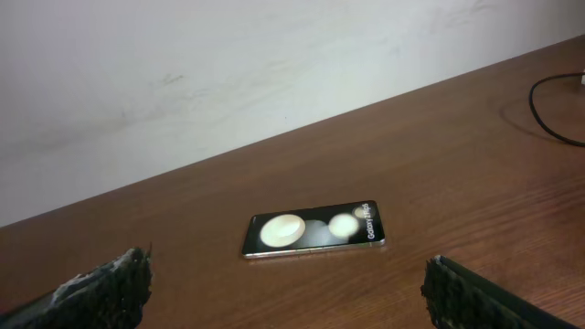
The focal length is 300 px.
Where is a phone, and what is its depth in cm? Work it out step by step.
Position in the image: (340, 227)
Endpoints: (245, 238), (381, 222)
Size in pixels = sqrt((381 - 245)^2 + (238 - 222)^2) = 137 px
Physical size ≈ 16.5 cm
Depth = focal length * physical size / size in pixels = 300 * 16.5 / 137 = 36.1 cm
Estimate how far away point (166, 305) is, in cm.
31.7
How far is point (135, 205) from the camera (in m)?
0.530
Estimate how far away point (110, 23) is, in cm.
48.5
